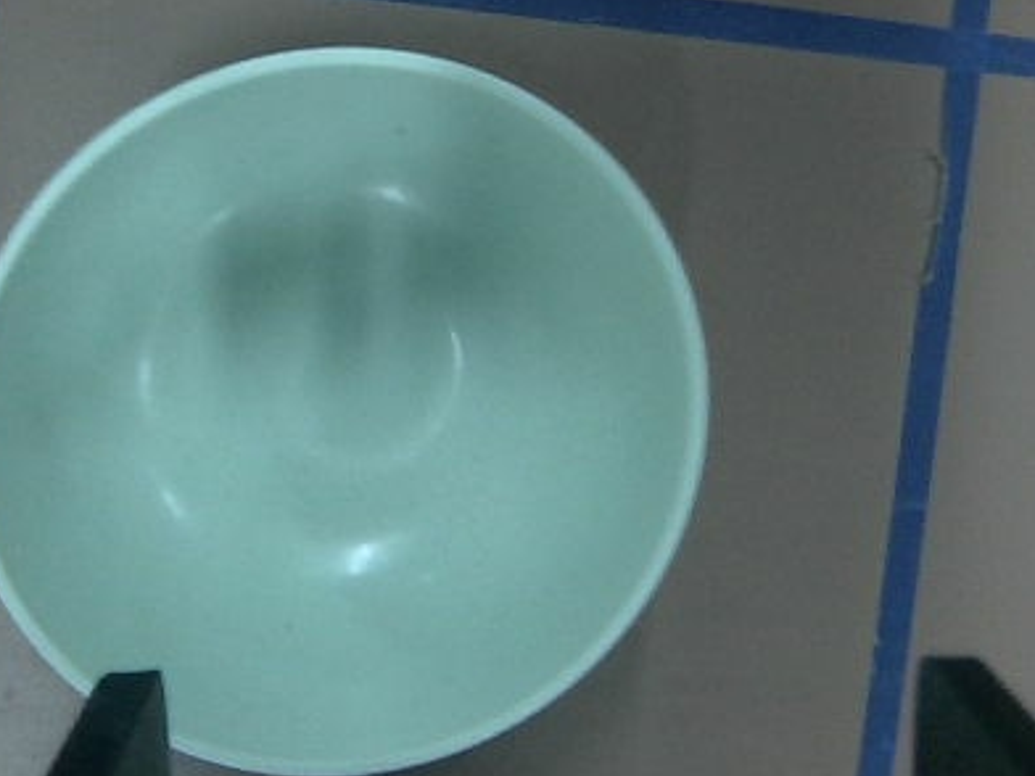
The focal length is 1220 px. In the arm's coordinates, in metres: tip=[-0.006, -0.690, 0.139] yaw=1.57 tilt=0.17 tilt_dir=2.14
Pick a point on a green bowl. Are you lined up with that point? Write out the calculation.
Green bowl: pixel (333, 394)
Going straight down, the gripper lands at: (415, 483)
Offset right in the picture: about -0.019 m
Offset up in the picture: about 0.022 m
Picture right, in the arm's axes = (cos(yaw), sin(yaw)) = (cos(1.57), sin(1.57)) = (0.001, 1.000)
Picture up, in the arm's axes = (-sin(yaw), cos(yaw)) = (-1.000, 0.001)
Move = offset right * picture right + offset up * picture up = -0.019 * (0.001, 1.000) + 0.022 * (-1.000, 0.001) = (-0.022, -0.019) m
Goal = tip + move = (-0.006, -0.690) + (-0.022, -0.019) = (-0.028, -0.709) m
Length of the move = sqrt((-0.022)^2 + (-0.019)^2) = 0.029 m
Lined up (within 0.02 m)? 0.029 >= 0.02, so no
